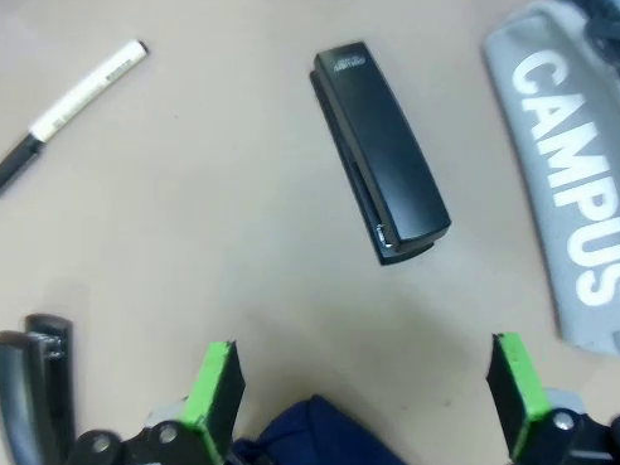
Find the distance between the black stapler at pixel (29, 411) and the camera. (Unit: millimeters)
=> I'd estimate 204 mm.
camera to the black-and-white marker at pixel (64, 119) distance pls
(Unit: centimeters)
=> It's roughly 25.4 cm from the lens.
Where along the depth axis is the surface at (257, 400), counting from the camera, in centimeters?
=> It's 24.7 cm away.
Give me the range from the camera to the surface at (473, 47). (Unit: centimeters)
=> The surface at (473, 47) sits about 26.9 cm away.
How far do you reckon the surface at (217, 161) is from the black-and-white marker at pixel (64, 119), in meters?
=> The distance is about 0.107 m.
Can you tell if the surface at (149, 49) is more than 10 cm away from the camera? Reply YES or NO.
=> YES
